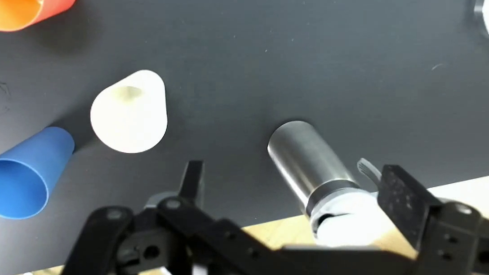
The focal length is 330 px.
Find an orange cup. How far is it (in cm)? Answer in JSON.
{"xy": [7, 0], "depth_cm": 41.2}
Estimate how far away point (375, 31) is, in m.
0.54
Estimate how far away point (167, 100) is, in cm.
54.9
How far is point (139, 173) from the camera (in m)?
0.59
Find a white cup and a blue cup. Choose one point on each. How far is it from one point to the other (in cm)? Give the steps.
White cup: pixel (129, 121), depth ≈ 49.5 cm
Blue cup: pixel (17, 178), depth ≈ 48.7 cm
Gap in the image plane ≈ 18.3 cm
Depth gap = 49.5 - 48.7 = 0.8 cm
Total distance = √(gap in the image plane² + depth gap²) = √(18.3² + 0.8²) = 18.3 cm
